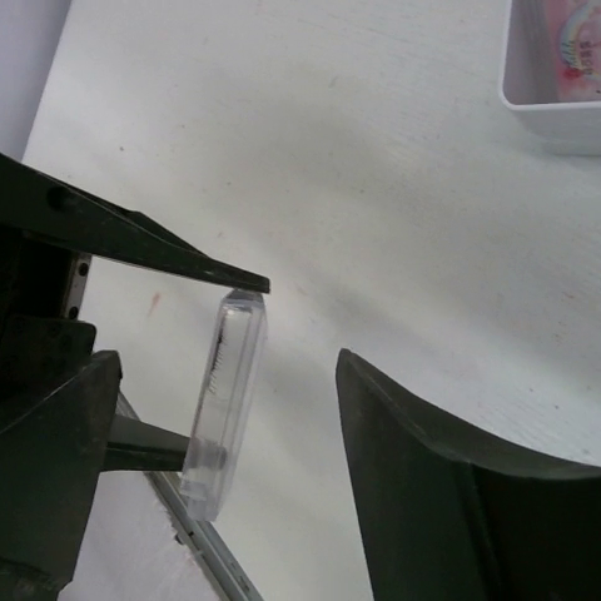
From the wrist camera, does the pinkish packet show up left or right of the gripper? right
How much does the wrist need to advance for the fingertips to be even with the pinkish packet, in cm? 11.7
